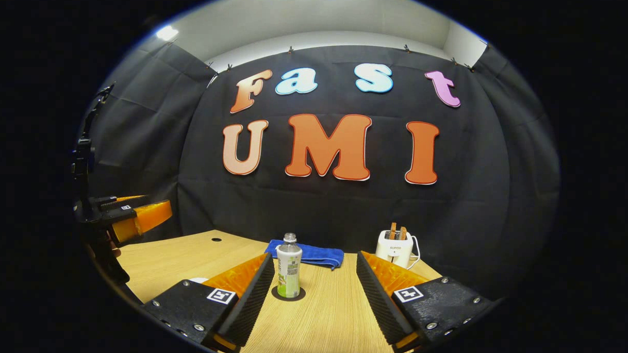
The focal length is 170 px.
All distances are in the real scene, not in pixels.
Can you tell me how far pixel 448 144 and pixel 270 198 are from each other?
694 mm

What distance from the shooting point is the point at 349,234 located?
1.677 ft

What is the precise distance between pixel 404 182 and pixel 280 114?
52.8cm

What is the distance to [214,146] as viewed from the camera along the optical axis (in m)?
0.658

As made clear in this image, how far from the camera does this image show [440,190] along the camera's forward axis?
44.0 centimetres

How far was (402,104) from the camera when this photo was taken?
0.496 m

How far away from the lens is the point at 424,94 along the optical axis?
479 millimetres

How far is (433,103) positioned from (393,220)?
21.23 inches

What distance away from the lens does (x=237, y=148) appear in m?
0.624

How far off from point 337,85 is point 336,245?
67.5cm

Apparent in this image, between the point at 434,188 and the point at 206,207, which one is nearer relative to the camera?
the point at 434,188

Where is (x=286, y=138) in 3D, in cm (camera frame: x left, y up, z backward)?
(9.8, 15.7, -58.6)

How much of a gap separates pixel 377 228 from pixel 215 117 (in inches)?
34.75

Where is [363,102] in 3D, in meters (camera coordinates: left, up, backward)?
(-0.180, 0.305, -0.528)

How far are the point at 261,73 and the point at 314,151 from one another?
0.555m

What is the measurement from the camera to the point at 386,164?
0.494m

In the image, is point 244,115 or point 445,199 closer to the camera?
point 445,199

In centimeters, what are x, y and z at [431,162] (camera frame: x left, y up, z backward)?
(-39.3, 5.7, -45.3)

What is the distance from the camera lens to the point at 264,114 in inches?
23.97

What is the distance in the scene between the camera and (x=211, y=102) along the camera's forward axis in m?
0.672
